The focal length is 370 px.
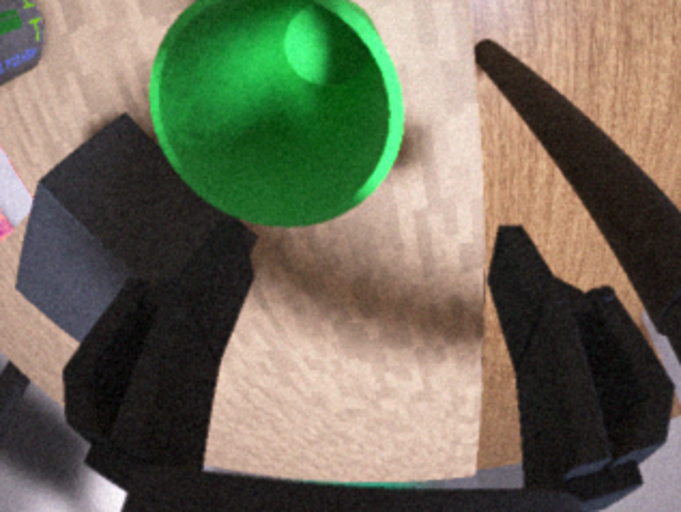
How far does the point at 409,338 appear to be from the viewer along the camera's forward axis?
0.30m

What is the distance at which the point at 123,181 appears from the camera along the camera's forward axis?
17.2 centimetres

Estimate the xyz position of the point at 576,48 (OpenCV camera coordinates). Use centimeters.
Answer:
(70.7, -60.7, 83.2)

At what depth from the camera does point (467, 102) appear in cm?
16.2

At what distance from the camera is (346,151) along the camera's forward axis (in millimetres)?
114

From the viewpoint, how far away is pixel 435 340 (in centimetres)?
29.7

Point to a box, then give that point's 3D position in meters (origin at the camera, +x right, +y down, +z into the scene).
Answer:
(110, 226), at (-0.111, -0.010, 0.157)

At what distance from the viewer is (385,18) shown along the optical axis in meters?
0.14

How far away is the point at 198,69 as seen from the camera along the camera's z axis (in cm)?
9.4

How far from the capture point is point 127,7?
0.14m

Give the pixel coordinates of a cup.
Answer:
(278, 102)
